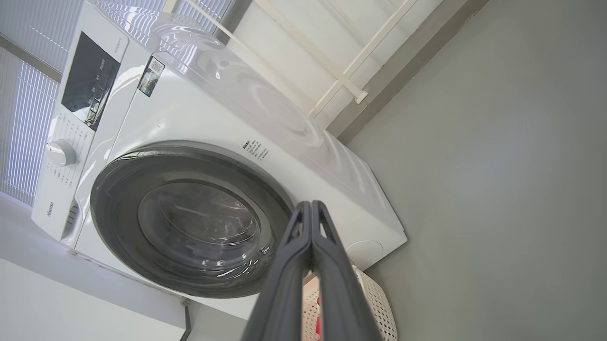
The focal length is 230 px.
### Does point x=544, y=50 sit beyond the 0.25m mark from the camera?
yes

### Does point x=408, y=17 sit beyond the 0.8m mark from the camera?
yes

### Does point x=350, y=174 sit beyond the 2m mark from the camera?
no

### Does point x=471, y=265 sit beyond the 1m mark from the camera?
no

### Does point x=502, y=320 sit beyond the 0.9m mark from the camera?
no

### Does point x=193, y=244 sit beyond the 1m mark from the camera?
no

